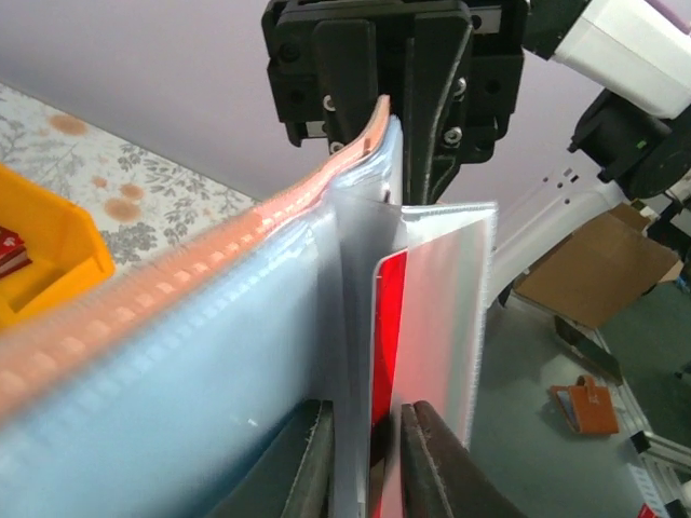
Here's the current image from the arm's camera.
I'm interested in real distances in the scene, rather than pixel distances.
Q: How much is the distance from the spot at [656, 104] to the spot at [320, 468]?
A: It's about 410 millimetres.
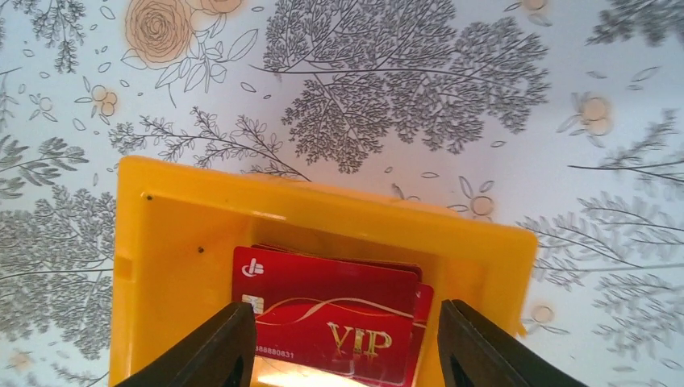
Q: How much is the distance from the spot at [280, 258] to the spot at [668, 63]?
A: It's about 181 millimetres.
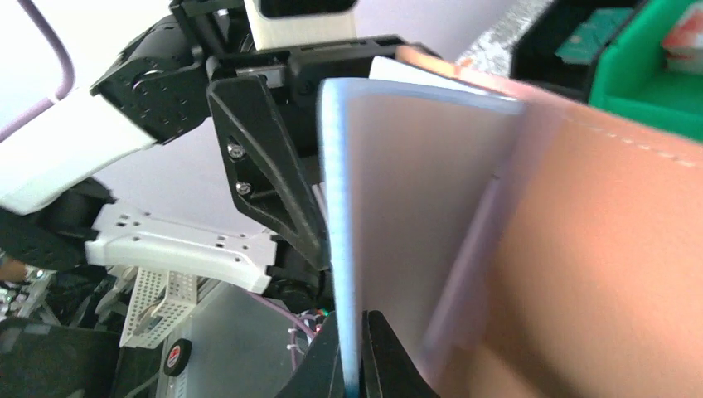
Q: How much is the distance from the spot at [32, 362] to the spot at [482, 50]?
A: It's about 2234 millimetres.
